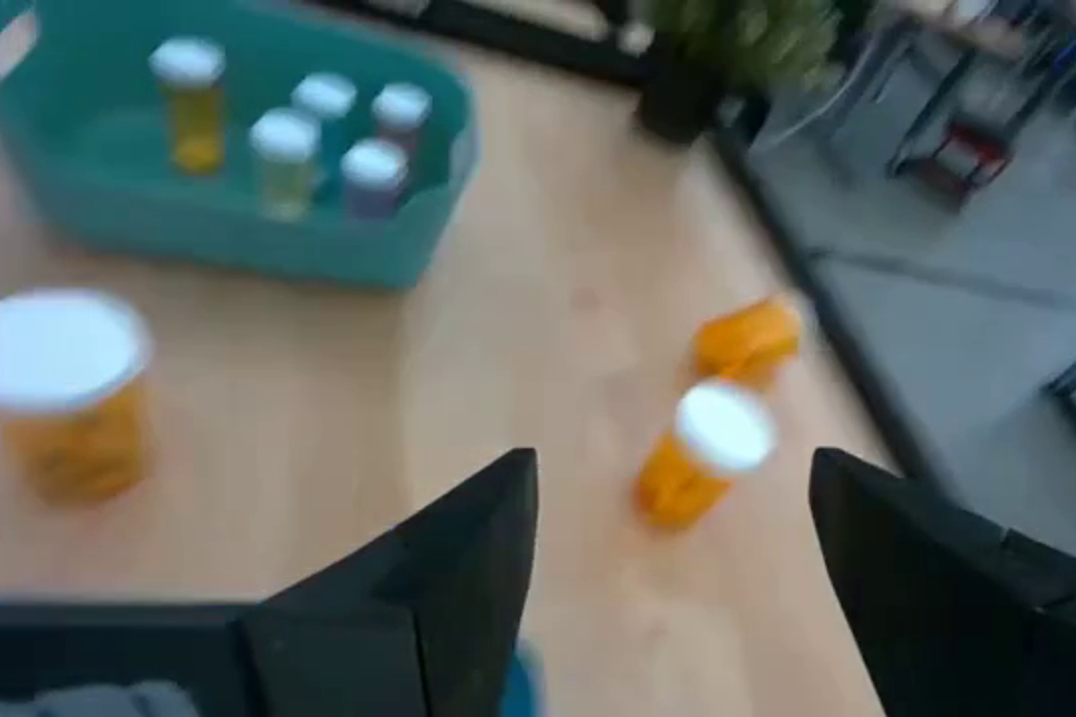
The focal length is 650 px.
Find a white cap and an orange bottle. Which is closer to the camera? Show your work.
White cap: pixel (60, 345), depth ≈ 19.5 cm
Orange bottle: pixel (716, 445), depth ≈ 27.1 cm
Compare the depths: 19.5 < 27.1
Closer to the camera: white cap
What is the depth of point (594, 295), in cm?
41.3
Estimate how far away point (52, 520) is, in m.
0.221
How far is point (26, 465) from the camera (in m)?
0.213
